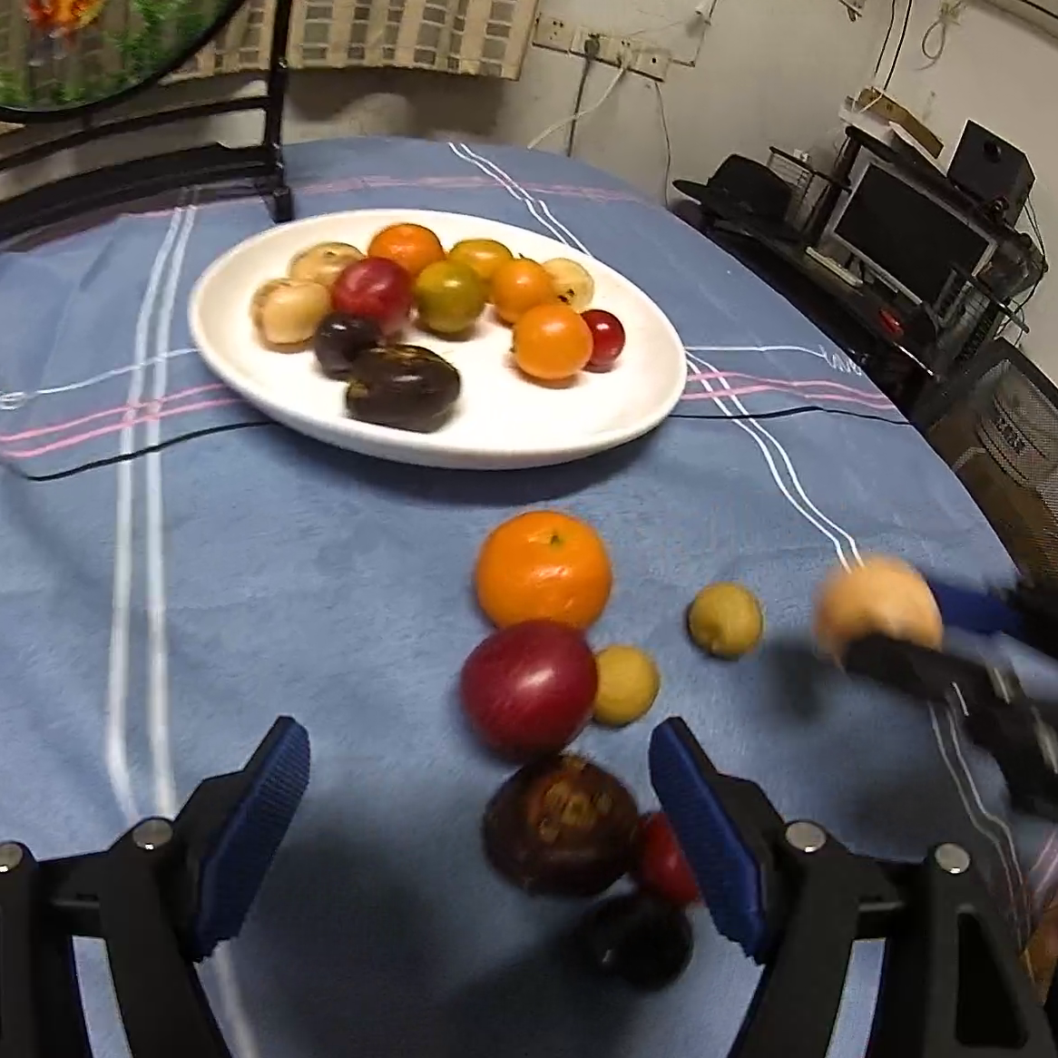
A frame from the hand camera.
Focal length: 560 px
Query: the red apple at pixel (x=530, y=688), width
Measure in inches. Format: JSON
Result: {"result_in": 1.5}
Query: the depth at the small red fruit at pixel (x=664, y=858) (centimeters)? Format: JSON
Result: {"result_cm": 12.9}
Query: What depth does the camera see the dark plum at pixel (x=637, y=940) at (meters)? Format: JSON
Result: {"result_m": 0.117}
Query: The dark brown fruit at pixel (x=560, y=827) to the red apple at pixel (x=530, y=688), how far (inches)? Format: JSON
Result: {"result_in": 1.5}
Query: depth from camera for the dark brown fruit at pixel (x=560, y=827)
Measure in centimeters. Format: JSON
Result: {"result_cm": 13.3}
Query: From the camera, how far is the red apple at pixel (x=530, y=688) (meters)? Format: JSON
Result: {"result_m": 0.140}
